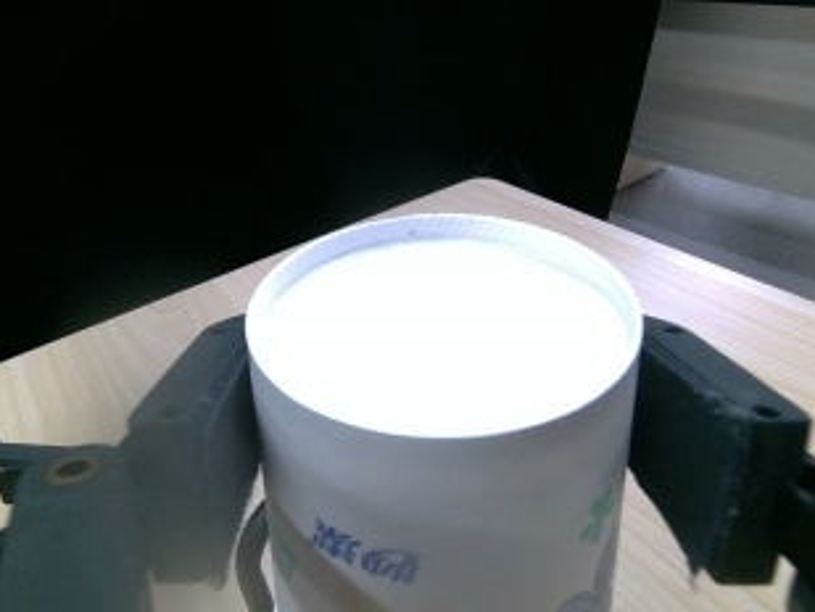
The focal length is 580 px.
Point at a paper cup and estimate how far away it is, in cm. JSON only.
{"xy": [444, 325], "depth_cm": 8.0}
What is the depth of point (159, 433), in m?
0.067
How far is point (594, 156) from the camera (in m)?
1.289
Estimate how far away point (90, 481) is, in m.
0.061
